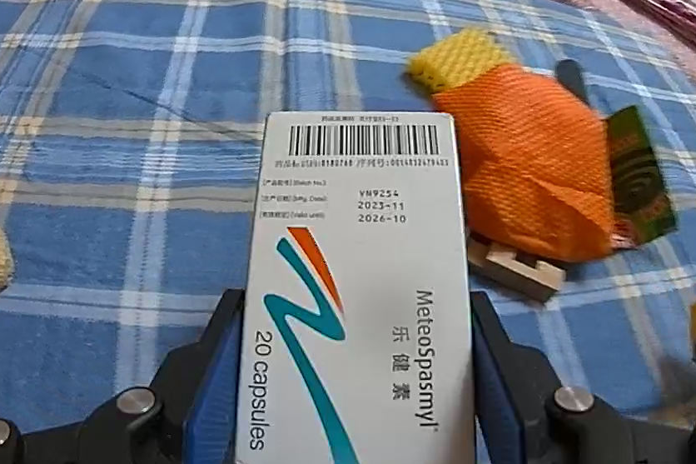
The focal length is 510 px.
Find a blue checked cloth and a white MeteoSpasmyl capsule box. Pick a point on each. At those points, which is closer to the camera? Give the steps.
Blue checked cloth: at (83, 99), depth ≈ 21.4 cm
White MeteoSpasmyl capsule box: at (356, 381), depth ≈ 9.7 cm
Depths: 9.7 < 21.4
Closer to the camera: white MeteoSpasmyl capsule box
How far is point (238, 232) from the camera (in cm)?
18.7
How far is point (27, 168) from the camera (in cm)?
18.3
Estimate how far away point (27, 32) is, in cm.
23.9
